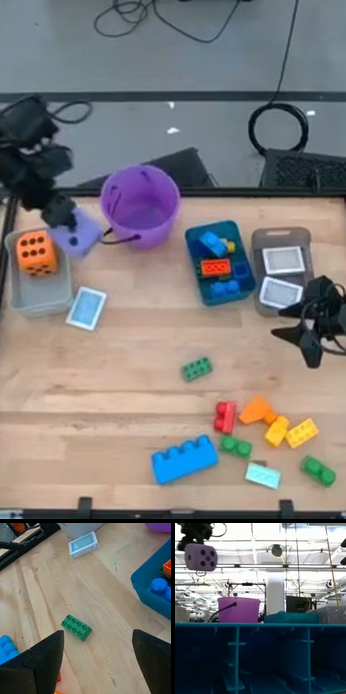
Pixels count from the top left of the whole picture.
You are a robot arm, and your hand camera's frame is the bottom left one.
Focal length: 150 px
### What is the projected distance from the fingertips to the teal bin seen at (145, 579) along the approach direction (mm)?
About 203 mm.

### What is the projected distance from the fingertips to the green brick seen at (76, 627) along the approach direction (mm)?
About 194 mm.

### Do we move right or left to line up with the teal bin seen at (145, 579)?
Right.

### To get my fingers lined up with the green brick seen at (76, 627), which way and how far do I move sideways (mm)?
25 mm to the left.

